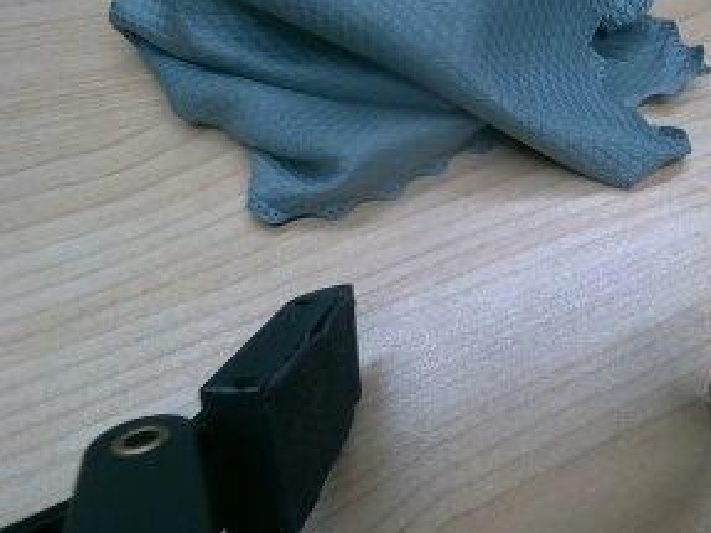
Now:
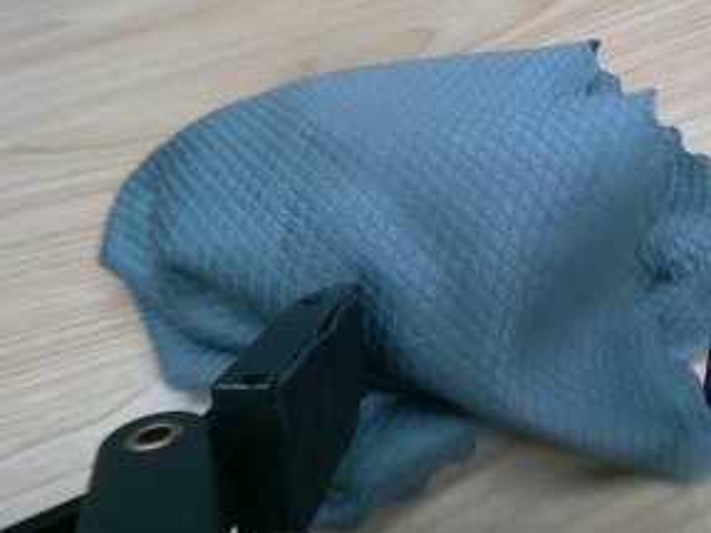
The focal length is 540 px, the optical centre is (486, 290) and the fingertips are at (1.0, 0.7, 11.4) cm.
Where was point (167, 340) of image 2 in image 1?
[175, 78]
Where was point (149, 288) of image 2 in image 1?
[160, 32]
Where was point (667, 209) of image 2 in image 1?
out of view
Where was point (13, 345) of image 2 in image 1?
[30, 94]
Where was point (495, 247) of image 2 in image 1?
out of view
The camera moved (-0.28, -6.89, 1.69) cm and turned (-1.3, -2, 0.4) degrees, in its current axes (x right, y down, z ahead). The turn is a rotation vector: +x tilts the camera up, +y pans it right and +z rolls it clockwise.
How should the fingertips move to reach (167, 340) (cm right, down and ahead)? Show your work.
Same point in image 1: (175, 78)
Lens distortion: small
With the camera's turn undone = (175, 78) rotated by (1.3, 2, -0.4) degrees = (195, 70)
Disparity in y = 70 - 340 = -270 px
Pixels from centre = 70 - 290 = -220 px
Depth = (focal length * move down - pixels from centre * move ahead) / disparity = (540 * (-6.89) - (-220) * 1.69) / (-270) = (-3720.6 - (-371.8)) / (-270) = -3348.8 / (-270) = 12.4 cm
Right of the camera = (x - centre x) * depth / focal length = (167 - 486) * 12.4 / 540 = -7.3 cm
Down from the camera = (y - centre y) * depth / focal length = (340 - 290) * 12.4 / 540 = 1.1 cm
From the fingertips = (right, down, depth) - fingertips = (-7.3, 1.1, 12.4) - (1.0, 0.7, 11.4) = (-8.3, 0.4, 1.0) cm
Between the fingers? no
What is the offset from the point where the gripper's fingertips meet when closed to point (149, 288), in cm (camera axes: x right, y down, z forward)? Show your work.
Same point in image 1: (160, 32)
Lens distortion: small
With the camera's turn undone = (160, 32) rotated by (1.3, 2, -0.4) degrees = (180, 24)
Disparity in y = 24 - 288 = -264 px
Pixels from centre = 24 - 290 = -266 px
Depth = (focal length * move down - pixels from centre * move ahead) / disparity = (540 * (-6.89) - (-266) * 1.69) / (-264) = (-3720.6 - (-449.54)) / (-264) = -3271.06 / (-264) = 12.4 cm
Right of the camera = (x - centre x) * depth / focal length = (149 - 486) * 12.4 / 540 = -7.7 cm
Down from the camera = (y - centre y) * depth / focal length = (288 - 290) * 12.4 / 540 = 0.0 cm
From the fingertips = (right, down, depth) - fingertips = (-7.7, 0.0, 12.4) - (1.0, 0.7, 11.4) = (-8.7, -0.7, 1.0) cm
Between the fingers? no
